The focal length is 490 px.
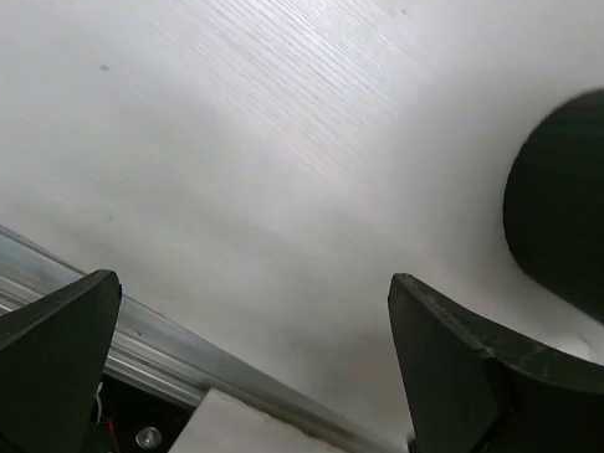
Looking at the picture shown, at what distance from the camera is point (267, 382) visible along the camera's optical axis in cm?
41.4

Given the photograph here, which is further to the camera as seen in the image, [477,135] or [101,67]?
[477,135]

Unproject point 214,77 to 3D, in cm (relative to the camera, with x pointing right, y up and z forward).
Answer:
(-6.2, 10.5, 34.1)

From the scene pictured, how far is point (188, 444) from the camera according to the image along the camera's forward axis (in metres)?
0.405

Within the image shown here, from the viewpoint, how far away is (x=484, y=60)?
0.385 metres

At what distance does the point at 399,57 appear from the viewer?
0.369 metres

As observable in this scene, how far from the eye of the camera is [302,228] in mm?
385

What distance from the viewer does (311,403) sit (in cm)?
43.0

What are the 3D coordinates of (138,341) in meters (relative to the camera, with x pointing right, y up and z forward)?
(-0.129, -0.091, 0.377)

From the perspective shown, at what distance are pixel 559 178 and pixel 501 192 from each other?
0.062m

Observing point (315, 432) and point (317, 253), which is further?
point (315, 432)

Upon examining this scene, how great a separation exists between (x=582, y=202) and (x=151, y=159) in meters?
0.295

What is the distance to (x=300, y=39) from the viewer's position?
348 millimetres

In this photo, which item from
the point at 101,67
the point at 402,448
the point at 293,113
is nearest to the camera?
the point at 101,67

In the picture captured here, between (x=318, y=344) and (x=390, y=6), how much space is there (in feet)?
0.887

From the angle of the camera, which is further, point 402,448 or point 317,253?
point 402,448

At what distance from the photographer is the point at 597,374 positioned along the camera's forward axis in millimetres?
76

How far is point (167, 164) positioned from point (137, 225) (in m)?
0.051

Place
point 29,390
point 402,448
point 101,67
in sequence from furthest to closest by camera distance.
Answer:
point 402,448 → point 101,67 → point 29,390

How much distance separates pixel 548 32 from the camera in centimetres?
39.2

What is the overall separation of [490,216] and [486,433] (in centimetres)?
36.3

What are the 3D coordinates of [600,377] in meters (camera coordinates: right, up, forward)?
(0.043, -0.022, 0.073)

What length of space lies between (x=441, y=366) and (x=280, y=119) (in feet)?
0.919
